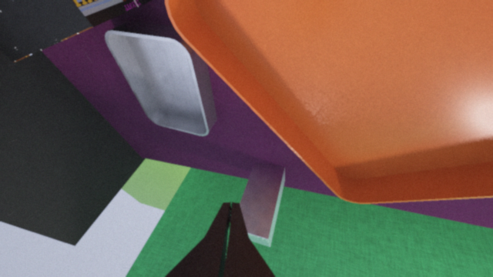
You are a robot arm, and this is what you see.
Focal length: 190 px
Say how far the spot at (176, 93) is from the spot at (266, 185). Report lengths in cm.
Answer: About 21.7 cm.
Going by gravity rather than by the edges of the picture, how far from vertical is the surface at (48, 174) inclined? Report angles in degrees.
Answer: About 0°.
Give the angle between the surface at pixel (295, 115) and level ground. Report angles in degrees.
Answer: About 1°.
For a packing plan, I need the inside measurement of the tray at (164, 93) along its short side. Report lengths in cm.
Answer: About 10.7 cm.
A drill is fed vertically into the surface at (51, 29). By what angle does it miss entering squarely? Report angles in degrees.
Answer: About 0°.
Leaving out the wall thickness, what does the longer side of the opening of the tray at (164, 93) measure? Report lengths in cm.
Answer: About 14.6 cm.
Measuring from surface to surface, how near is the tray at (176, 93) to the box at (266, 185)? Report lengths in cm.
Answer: About 11.5 cm.
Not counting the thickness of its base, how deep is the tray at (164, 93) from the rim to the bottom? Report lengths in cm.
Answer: About 2.7 cm.
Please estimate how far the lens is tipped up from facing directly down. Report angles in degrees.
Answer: About 52°.
